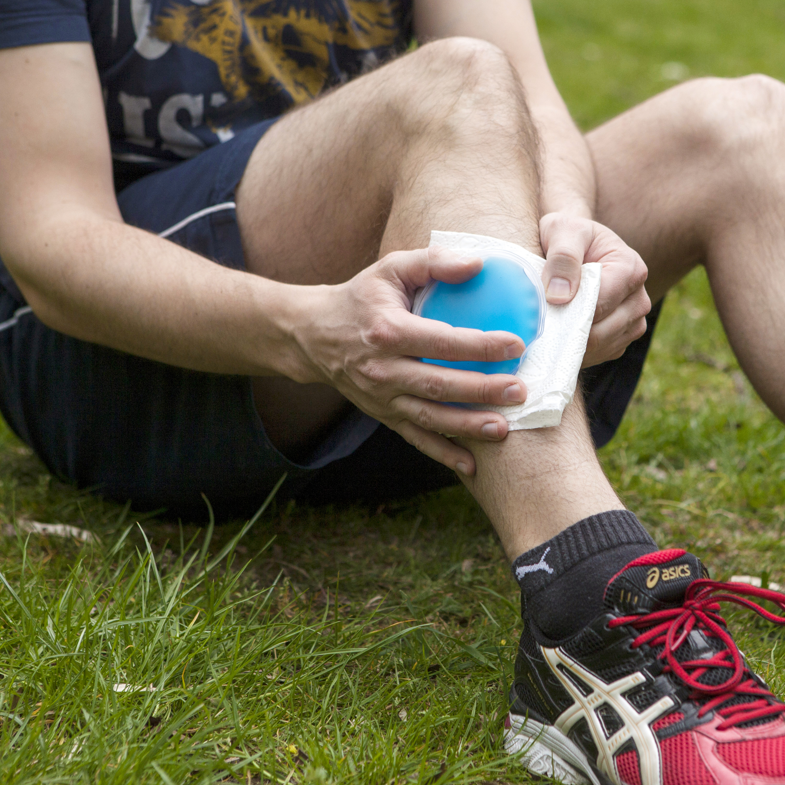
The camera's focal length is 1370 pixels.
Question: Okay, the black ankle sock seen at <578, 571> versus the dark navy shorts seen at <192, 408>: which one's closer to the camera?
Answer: The black ankle sock.

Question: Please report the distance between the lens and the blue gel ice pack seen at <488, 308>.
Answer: Approx. 90.9 cm.

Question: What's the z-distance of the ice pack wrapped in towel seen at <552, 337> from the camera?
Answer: Approx. 92.6 cm.

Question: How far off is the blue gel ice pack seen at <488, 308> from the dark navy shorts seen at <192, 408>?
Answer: Approx. 31.0 cm.

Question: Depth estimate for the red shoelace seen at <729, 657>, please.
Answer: Approx. 91.2 cm.

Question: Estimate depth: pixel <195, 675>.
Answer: Approx. 97.2 cm.

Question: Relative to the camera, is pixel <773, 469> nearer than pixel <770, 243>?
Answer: No.

